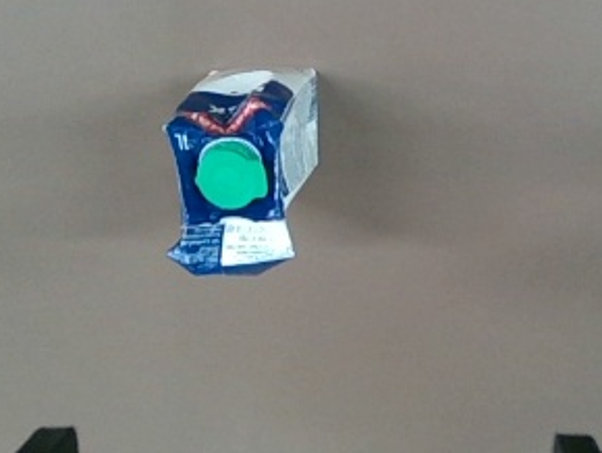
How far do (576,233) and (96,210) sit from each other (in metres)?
0.353

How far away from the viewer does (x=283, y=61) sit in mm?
558

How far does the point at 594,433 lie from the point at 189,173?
0.419 metres

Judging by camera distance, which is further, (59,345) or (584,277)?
(59,345)

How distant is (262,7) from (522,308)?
294mm

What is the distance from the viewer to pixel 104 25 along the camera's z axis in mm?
559

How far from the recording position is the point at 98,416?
66.2 centimetres

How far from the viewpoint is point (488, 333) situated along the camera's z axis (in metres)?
0.613

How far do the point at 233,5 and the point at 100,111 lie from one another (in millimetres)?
122

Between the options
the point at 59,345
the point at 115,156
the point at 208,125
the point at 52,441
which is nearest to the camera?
the point at 52,441

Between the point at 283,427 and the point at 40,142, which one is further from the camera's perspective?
the point at 283,427

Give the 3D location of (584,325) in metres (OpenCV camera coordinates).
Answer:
(0.217, 0.075, 0.605)

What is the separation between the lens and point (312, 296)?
2.014 feet

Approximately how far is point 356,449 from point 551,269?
21.3 cm

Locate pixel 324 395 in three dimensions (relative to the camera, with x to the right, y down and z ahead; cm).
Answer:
(2.0, 13.1, 64.1)

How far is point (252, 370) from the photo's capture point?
638mm

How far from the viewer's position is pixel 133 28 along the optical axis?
21.97 inches

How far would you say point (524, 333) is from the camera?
61.1cm

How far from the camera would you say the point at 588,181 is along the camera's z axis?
568mm

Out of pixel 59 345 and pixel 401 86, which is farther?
pixel 59 345

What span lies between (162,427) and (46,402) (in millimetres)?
92

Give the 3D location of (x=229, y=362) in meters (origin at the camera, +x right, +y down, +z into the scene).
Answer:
(-0.054, 0.104, 0.638)

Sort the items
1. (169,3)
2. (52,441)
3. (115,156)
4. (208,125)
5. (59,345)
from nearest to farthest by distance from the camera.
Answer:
1. (52,441)
2. (208,125)
3. (169,3)
4. (115,156)
5. (59,345)
